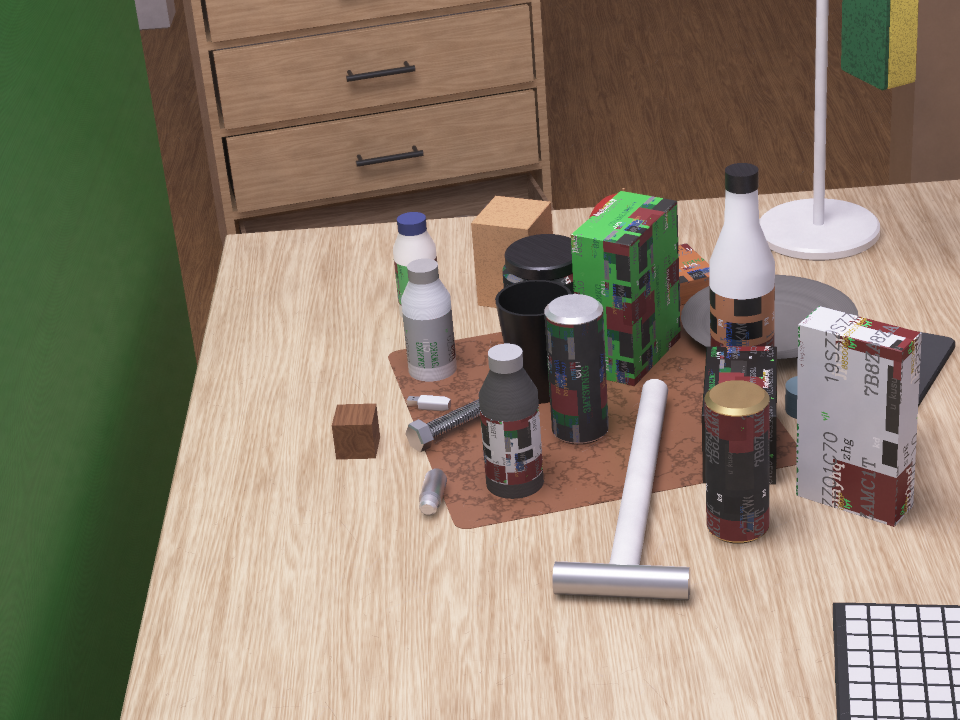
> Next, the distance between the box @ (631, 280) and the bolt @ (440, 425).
0.7 feet.
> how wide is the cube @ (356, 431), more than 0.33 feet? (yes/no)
No.
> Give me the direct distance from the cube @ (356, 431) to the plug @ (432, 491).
0.4 feet.
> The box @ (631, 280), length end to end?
0.6 feet.
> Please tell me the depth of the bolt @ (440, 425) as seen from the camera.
5.8 feet.
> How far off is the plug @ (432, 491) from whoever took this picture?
5.4 feet.
